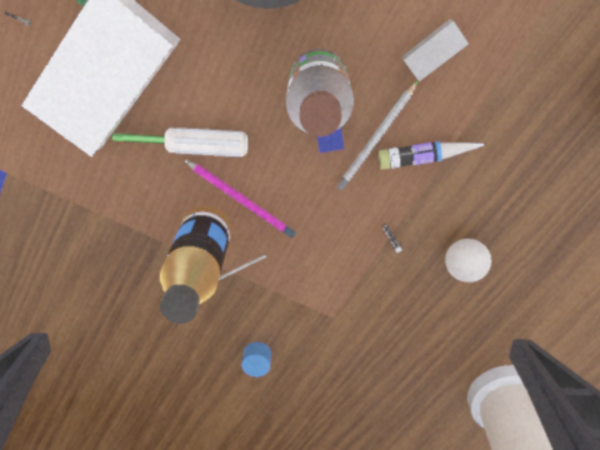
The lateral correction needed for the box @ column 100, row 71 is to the left.
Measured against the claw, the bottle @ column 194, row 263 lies left.
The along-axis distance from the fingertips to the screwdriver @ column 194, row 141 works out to 15.4 inches.
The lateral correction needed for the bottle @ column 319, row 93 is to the right.
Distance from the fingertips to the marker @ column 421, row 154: 16.7 inches.
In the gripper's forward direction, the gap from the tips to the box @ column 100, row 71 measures 15.2 inches.
